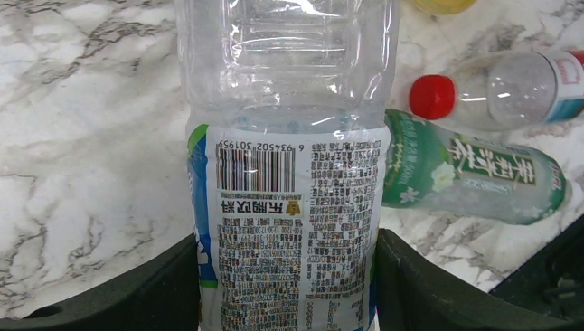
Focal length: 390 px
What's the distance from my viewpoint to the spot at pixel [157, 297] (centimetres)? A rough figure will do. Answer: 9 cm or so.
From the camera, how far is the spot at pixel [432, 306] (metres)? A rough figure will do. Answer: The spot at pixel [432, 306] sits about 0.08 m away.
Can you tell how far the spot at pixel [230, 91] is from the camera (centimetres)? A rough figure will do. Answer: I'd estimate 11 cm.
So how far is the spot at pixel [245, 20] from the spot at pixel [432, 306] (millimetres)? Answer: It's about 82 mm.
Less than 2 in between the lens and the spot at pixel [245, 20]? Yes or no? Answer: No
